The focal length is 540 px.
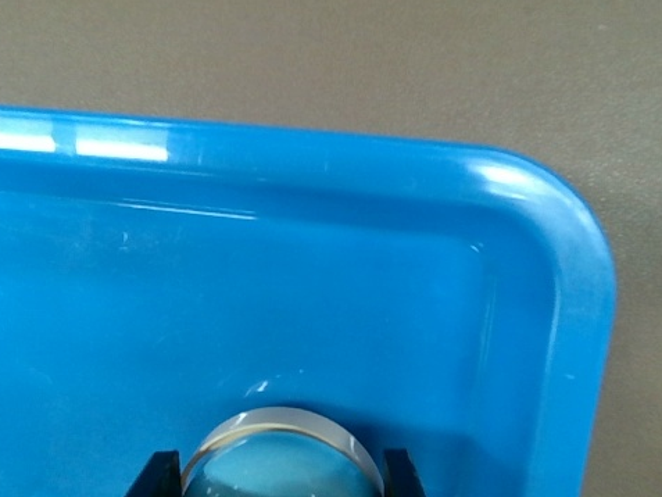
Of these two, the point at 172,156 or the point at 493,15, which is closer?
the point at 172,156

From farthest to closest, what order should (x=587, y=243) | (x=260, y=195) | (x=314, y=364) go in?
1. (x=314, y=364)
2. (x=260, y=195)
3. (x=587, y=243)

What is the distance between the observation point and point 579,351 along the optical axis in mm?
129

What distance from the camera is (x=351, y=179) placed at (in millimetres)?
130

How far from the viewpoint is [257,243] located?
165 millimetres

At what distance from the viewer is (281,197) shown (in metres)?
0.14

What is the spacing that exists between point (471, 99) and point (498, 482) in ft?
0.35

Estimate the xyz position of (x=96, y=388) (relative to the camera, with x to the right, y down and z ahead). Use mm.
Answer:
(-80, 47, 177)

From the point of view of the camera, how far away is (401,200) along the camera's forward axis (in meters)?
0.13

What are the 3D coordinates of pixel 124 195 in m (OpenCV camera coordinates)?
(-0.064, -0.016, 0.165)

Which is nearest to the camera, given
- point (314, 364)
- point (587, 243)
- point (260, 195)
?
point (587, 243)

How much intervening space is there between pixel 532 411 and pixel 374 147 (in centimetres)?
7.7

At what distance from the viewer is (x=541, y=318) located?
0.441 ft

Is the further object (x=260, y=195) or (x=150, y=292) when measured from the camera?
(x=150, y=292)

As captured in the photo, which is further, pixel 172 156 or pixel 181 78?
pixel 181 78

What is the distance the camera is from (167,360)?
0.17 meters

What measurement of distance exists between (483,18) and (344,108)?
4.6 cm

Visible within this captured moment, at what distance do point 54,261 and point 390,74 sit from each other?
12.2cm

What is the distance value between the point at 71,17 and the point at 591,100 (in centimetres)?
15.8

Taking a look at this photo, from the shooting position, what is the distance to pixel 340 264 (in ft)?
0.54

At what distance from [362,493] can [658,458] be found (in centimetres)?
9.4

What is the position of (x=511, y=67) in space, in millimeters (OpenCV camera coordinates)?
(51, -51, 156)

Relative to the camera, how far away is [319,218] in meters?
0.16
